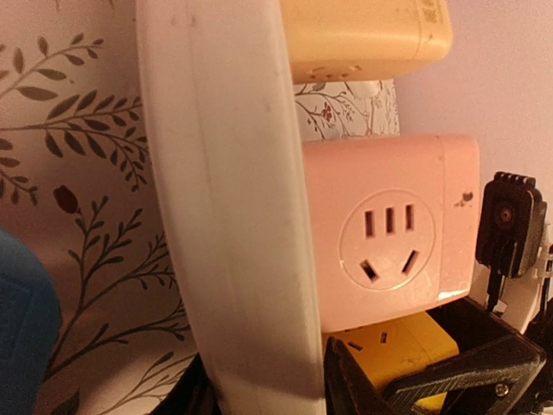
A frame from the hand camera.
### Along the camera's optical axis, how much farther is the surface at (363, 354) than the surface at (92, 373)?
Around 2.5 centimetres, I think.

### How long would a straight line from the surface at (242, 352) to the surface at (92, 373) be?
The distance is about 6.1 centimetres.

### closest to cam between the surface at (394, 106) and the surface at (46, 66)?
The surface at (46, 66) is nearer the lens.

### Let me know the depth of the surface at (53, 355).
Looks like 6.7 centimetres.

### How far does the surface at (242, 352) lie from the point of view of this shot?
It's about 6.6 centimetres away.

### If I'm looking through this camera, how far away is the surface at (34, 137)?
The camera is 6.6 centimetres from the surface at (34, 137).

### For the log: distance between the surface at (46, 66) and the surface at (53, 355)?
Just about 9.2 centimetres.

